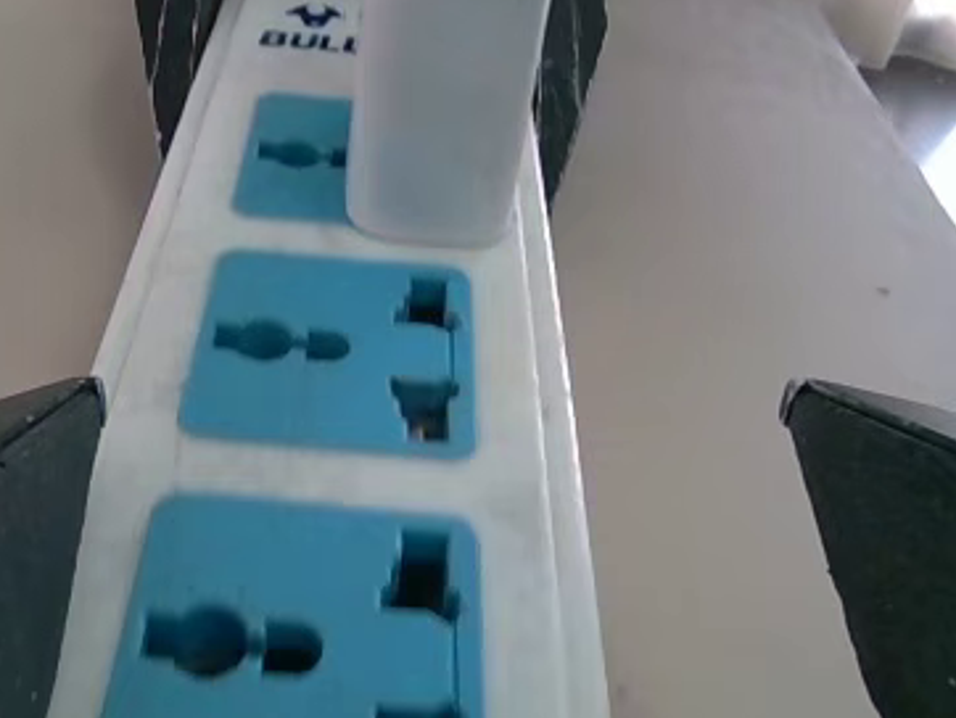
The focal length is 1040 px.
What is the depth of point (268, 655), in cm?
9.7
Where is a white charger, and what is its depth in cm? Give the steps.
Location: (463, 17)
Opposite edges: (359, 21), (541, 34)
Apparent size = sqrt((541 - 359)**2 + (34 - 21)**2) = 182 px
Physical size ~ 2.3 cm
Distance = focal length * physical size / apparent size = 1040 * 2.3 / 182 = 13.1 cm
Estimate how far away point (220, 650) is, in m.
0.10
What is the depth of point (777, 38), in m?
0.28
